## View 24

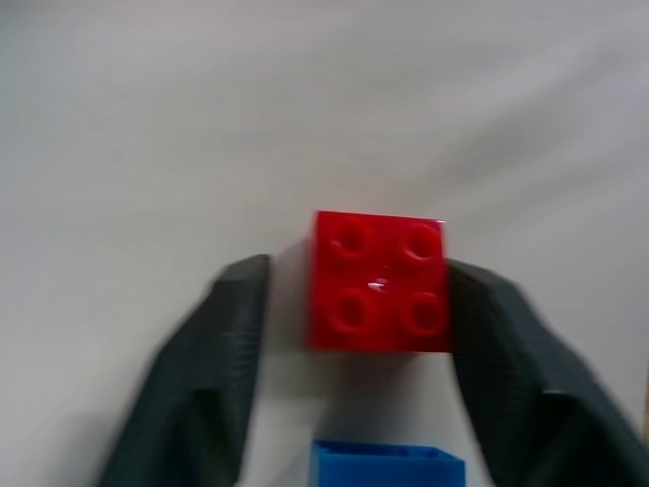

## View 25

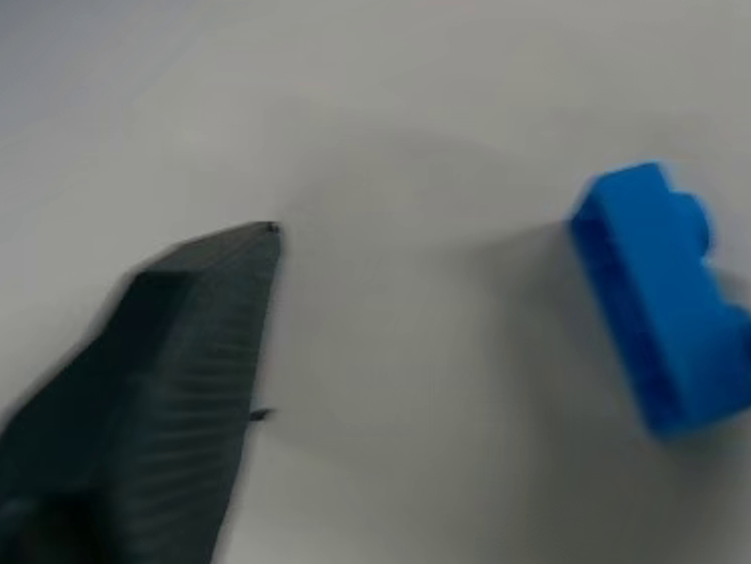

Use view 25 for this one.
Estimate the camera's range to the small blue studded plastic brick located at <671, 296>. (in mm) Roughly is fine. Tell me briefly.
Approximately 94 mm.

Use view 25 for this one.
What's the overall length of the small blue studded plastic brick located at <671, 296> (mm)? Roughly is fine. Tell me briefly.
Around 32 mm, longest side.

